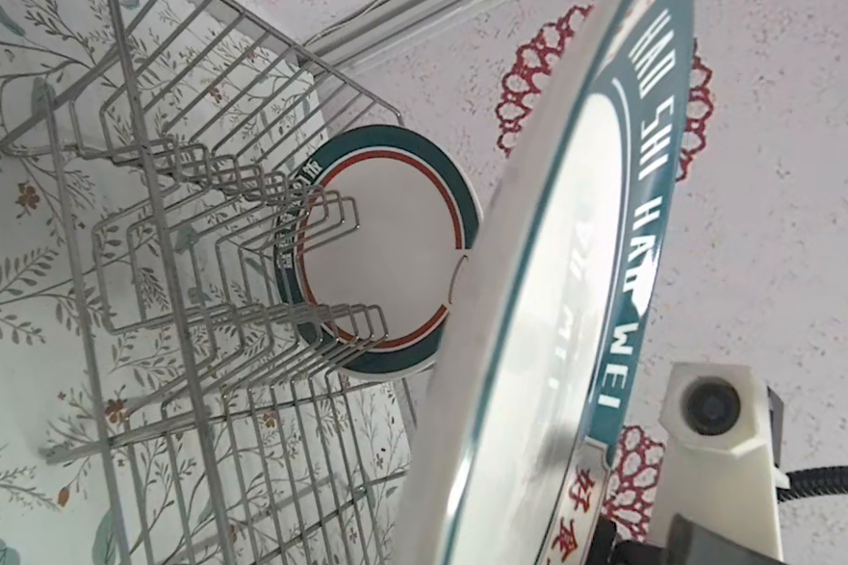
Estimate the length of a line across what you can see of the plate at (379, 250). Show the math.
Physical span ≈ 16.2 cm
Edge pixels: (337, 346), (409, 131)
Apparent span = sqrt((409 - 337)^2 + (346 - 131)^2) = 227 px
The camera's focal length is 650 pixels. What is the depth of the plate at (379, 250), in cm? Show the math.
Depth = focal length * physical span / apparent span = 650 * 16.2 / 227 = 46.4 cm
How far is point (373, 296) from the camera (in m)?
0.491
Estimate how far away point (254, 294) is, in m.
0.472
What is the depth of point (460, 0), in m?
0.687
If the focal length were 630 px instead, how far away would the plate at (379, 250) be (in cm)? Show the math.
Depth = focal length * physical span / apparent span = 630 * 16.2 / 227 = 45.0 cm
